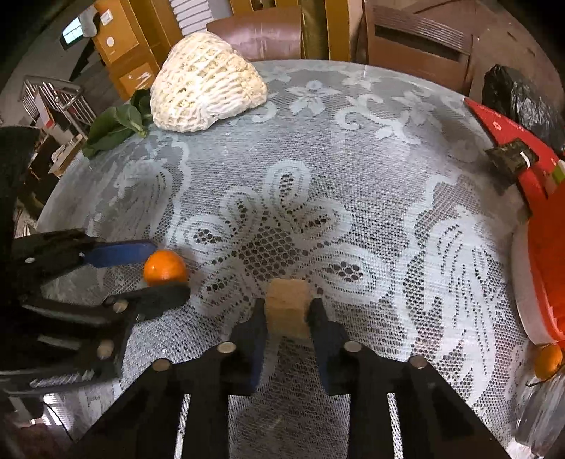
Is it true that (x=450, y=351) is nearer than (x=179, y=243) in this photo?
Yes

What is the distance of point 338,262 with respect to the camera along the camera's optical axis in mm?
150

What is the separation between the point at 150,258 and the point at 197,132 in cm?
18.9

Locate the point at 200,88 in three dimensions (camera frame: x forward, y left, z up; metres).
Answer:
(0.188, 0.096, 0.181)

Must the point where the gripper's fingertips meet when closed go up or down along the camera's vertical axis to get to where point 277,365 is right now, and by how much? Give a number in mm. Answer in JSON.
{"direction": "down", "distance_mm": 40}

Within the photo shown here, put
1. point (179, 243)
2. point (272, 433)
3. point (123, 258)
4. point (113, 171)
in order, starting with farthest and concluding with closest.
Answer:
point (113, 171) → point (179, 243) → point (123, 258) → point (272, 433)

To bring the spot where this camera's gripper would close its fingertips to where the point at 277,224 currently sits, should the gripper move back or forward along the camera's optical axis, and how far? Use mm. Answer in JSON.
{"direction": "forward", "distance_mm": 40}

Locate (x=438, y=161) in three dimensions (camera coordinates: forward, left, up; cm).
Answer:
(17.7, -16.5, 9.1)

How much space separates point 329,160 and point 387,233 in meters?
0.089

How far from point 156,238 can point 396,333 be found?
0.698ft

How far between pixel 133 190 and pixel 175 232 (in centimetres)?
11.1

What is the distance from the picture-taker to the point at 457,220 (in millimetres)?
148

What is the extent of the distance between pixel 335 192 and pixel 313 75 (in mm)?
255

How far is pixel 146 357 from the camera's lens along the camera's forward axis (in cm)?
13.6

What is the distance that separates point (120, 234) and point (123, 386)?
0.513 ft

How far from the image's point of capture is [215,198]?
0.621 feet

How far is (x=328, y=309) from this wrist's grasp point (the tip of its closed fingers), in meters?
0.030

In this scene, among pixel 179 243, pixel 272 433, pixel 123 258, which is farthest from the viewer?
pixel 179 243

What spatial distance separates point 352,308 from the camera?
135mm

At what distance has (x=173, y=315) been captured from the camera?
0.149 m

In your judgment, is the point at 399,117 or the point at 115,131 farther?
the point at 115,131

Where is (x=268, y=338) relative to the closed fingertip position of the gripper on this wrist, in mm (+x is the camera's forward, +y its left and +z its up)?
(4, 11, -24)

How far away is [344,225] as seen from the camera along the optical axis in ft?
0.529

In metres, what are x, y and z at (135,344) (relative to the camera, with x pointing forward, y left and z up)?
(0.141, 0.128, -0.084)

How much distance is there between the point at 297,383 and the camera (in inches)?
4.69

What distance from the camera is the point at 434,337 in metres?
0.115
